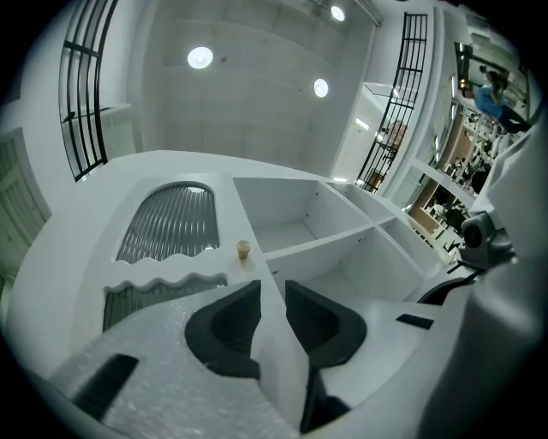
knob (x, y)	(243,249)
